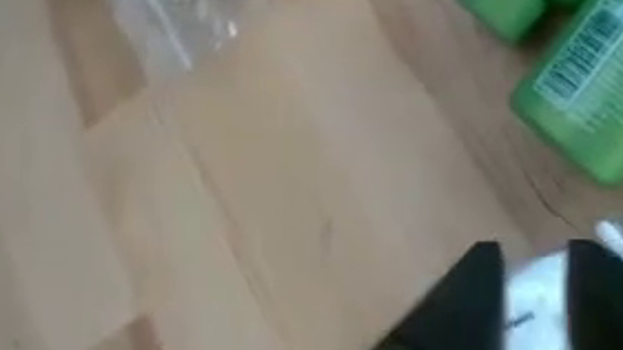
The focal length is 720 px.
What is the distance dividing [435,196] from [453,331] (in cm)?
14.7

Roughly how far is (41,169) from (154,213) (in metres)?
0.054

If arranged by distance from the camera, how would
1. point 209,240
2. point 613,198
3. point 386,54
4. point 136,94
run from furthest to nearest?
point 136,94 > point 209,240 > point 386,54 > point 613,198

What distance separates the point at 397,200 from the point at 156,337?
0.098m

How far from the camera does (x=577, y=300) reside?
0.087 m

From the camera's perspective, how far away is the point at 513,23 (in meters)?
0.190

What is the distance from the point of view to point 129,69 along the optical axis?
0.278 metres

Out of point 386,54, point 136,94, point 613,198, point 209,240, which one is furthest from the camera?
point 136,94

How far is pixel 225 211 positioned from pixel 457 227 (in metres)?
0.082

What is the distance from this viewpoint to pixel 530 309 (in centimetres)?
17.7

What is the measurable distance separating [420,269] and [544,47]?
0.077m

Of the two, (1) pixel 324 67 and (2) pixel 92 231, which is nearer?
(1) pixel 324 67

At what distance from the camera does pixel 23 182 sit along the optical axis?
298 mm

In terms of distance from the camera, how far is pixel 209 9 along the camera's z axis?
26.2 cm

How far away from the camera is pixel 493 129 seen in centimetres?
21.0

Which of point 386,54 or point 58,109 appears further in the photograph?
point 58,109

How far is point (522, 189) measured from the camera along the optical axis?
20.5 centimetres

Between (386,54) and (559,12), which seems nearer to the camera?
(559,12)

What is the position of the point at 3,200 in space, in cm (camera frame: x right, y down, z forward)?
(-11.2, 0.9, 30.2)

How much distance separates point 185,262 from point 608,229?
145mm

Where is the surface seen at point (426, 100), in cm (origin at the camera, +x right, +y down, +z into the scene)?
(3.6, -2.3, 22.1)

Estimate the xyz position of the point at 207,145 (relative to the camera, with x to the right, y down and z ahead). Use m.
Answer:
(-0.034, -0.010, 0.259)

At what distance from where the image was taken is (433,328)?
7.4cm
